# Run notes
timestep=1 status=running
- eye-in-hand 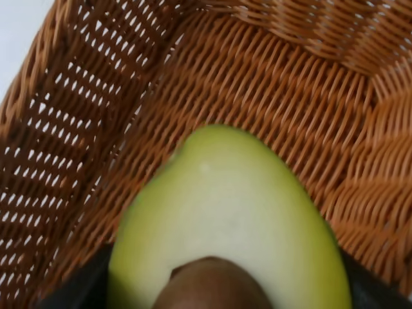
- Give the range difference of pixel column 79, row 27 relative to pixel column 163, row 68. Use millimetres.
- Roughly -42 mm
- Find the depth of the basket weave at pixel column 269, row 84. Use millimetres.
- Roughly 225 mm
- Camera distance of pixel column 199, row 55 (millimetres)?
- Roughly 233 mm
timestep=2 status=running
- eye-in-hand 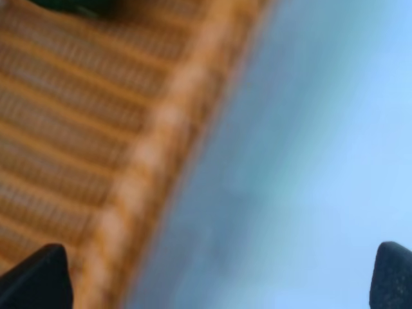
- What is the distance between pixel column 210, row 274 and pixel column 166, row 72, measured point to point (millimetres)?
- Roughly 127 mm
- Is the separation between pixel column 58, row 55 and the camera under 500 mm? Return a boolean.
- True
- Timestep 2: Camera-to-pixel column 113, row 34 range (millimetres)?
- Roughly 226 mm
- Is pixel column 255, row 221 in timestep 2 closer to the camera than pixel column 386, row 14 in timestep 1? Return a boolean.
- False
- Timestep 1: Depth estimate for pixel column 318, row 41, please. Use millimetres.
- Roughly 219 mm
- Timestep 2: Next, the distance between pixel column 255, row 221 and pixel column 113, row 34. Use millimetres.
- Roughly 140 mm
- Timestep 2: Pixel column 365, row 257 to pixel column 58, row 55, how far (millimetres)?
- Roughly 220 mm
